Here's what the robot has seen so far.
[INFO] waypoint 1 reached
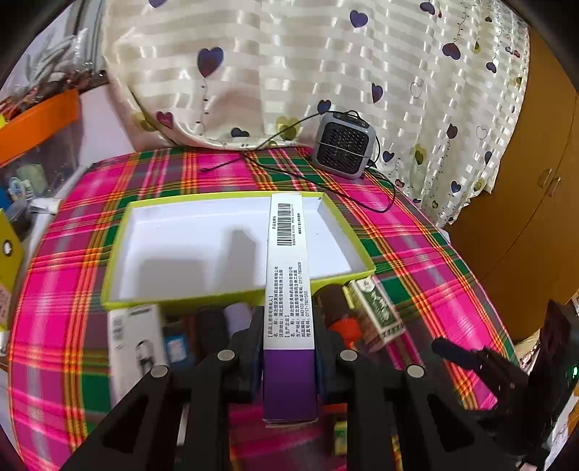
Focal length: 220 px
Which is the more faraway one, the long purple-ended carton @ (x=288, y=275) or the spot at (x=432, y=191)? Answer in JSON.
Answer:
{"estimate": "spot at (x=432, y=191)"}
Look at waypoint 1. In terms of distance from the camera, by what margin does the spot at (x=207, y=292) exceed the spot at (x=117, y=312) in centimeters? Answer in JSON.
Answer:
{"estimate_cm": 6.8}
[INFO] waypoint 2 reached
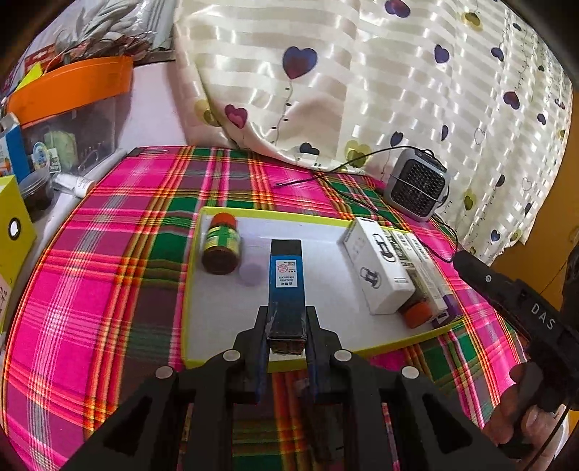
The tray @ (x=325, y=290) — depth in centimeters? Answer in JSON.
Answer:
{"estimate_cm": 21.1}
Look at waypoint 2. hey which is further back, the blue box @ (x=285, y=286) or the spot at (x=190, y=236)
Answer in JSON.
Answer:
{"estimate": "spot at (x=190, y=236)"}
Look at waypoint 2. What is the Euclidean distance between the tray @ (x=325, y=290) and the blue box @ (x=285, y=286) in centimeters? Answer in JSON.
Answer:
{"estimate_cm": 11.6}
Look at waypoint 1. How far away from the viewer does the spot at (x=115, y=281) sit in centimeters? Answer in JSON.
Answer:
{"estimate_cm": 17.3}
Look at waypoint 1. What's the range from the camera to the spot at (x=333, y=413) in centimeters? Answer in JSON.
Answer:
{"estimate_cm": 13.3}
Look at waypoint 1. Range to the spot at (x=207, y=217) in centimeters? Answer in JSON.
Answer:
{"estimate_cm": 28.1}
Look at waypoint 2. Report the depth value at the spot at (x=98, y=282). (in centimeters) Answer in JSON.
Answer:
{"estimate_cm": 15.0}
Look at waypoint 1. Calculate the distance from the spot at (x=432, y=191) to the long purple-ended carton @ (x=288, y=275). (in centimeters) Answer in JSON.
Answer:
{"estimate_cm": 97.0}
